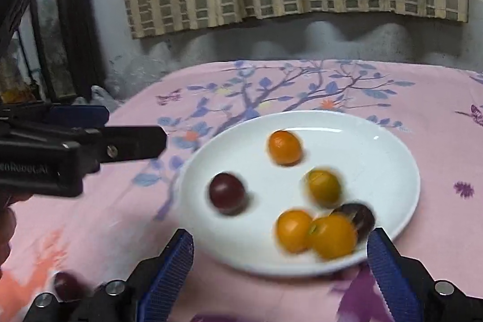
[INFO] the orange at pixel (283, 144) depth: 32.0 cm.
[INFO] depth at the white plate at pixel (378, 169): 29.9 cm.
[INFO] the orange at pixel (283, 144) width estimate: 4.1 cm.
